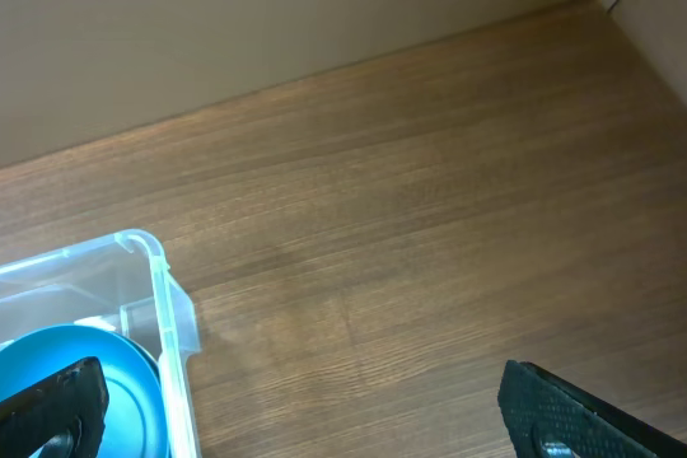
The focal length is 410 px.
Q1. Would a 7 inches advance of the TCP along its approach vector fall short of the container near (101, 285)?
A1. yes

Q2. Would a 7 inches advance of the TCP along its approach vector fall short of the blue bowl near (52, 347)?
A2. yes

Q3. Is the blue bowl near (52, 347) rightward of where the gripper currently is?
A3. no

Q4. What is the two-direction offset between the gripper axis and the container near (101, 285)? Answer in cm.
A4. left by 19.4 centimeters, down by 13.2 centimeters

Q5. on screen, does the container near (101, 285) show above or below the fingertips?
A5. above

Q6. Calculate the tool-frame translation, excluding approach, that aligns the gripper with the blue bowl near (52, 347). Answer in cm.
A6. left by 23.7 centimeters, down by 18.2 centimeters

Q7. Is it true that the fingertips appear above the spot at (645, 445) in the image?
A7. yes

